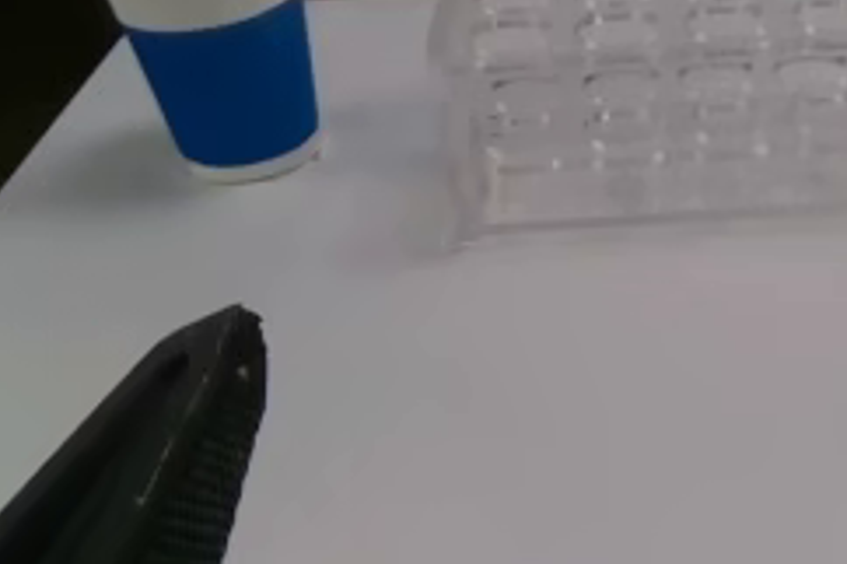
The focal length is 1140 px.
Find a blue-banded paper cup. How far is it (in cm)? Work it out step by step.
Pixel: (208, 12)
Opposite edges: (138, 52), (305, 34)
Apparent size = sqrt((305 - 138)^2 + (52 - 34)^2) = 168 px
Real size ≈ 6.2 cm
Distance from the camera = focal length * real size / apparent size = 1140 * 6.2 / 168 = 42.1 cm
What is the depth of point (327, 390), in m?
0.357
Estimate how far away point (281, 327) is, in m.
0.384
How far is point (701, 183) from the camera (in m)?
0.411
